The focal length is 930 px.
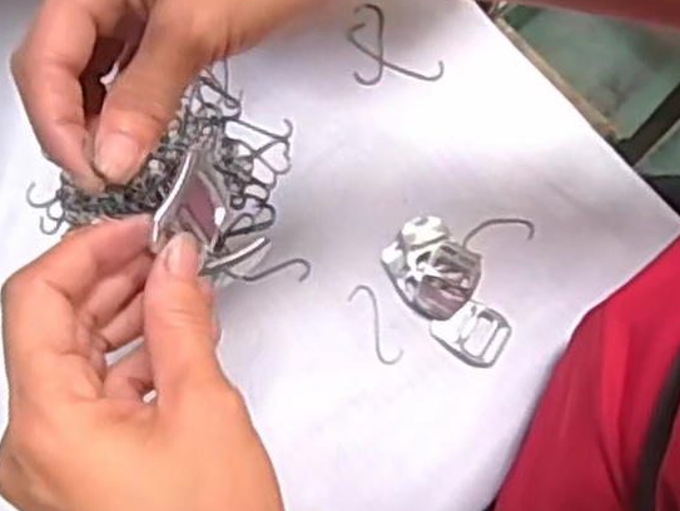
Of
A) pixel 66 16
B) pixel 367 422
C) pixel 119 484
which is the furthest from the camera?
pixel 367 422

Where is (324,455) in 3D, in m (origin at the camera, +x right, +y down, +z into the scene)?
(-0.008, 0.101, 0.468)

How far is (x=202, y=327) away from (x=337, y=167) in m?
0.252

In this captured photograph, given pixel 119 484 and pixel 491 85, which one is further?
pixel 491 85

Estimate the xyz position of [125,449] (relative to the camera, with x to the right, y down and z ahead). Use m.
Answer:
(-0.052, 0.047, 0.225)

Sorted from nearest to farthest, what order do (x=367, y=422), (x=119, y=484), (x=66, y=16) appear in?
(x=119, y=484)
(x=66, y=16)
(x=367, y=422)

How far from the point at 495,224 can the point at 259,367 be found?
14.6 cm

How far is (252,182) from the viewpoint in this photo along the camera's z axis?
494mm

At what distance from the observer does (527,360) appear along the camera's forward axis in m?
0.474

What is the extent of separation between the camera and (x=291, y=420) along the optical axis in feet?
1.541

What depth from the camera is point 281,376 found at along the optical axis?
473 millimetres

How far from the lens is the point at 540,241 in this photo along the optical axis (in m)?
0.494

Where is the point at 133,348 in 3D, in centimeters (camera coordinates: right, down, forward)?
(-6.4, 2.9, 28.4)

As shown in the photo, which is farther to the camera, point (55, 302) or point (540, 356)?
point (540, 356)

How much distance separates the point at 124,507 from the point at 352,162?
12.15 inches

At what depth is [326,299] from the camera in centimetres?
48.2

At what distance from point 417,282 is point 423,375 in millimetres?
48

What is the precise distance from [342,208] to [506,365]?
118 mm

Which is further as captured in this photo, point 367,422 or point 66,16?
point 367,422

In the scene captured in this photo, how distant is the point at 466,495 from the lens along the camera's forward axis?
463 mm

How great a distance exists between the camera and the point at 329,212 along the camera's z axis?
49.4 centimetres

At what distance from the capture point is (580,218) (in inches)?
19.67

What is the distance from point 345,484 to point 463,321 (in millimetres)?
103
